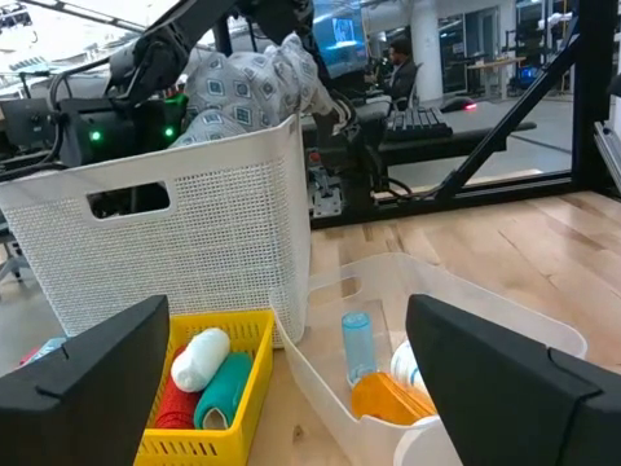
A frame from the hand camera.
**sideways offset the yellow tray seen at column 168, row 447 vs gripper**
6.6 cm to the left, approximately.

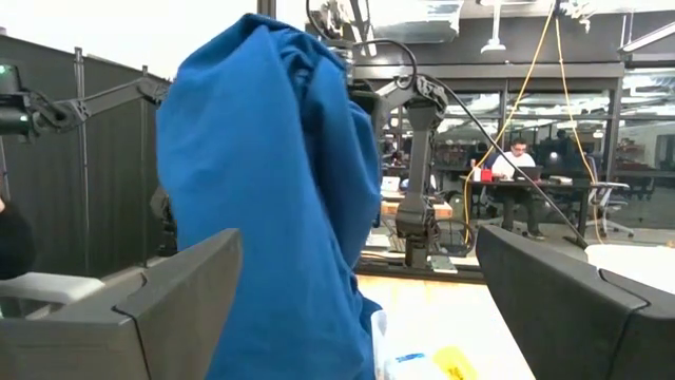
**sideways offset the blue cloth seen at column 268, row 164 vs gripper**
4.2 cm to the left, approximately.

